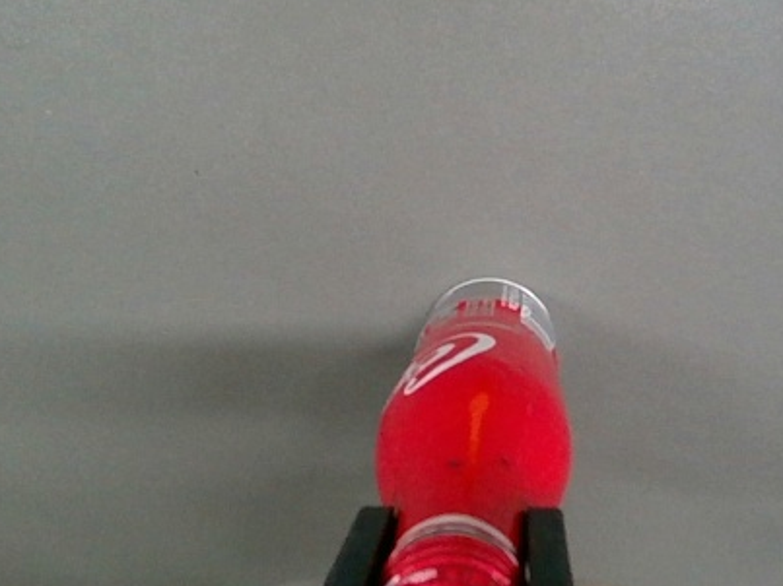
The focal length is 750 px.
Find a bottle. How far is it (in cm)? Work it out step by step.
Location: (473, 449)
Opposite edges: (381, 498), (556, 504)
Size in pixels = √((556 - 381)² + (504 - 498)²) = 175 px
Real size ≈ 3.7 cm
Distance from the camera = focal length × real size / size in pixels = 750 × 3.7 / 175 = 15.9 cm
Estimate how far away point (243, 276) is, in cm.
29.8
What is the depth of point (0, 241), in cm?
29.7
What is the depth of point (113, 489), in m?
0.319
